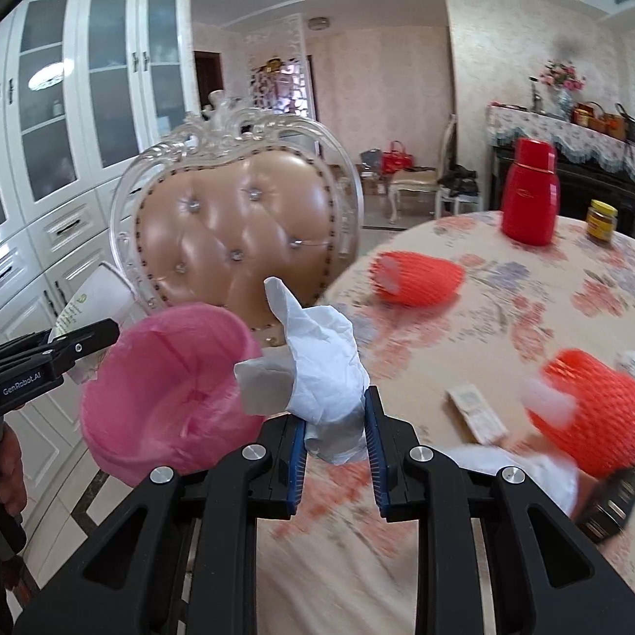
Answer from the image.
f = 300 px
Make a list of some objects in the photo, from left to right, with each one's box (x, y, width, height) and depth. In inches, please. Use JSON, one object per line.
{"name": "pink trash bin", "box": [81, 303, 182, 183], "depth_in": 16.5}
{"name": "tufted leather chair", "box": [110, 97, 253, 248], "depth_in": 20.6}
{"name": "red handbag", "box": [381, 141, 33, 33], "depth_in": 131.8}
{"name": "tufted leather chair", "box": [388, 114, 68, 110], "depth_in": 97.3}
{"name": "small white box", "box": [448, 384, 60, 61], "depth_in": 8.9}
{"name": "red thermos", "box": [501, 138, 59, 108], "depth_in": 20.1}

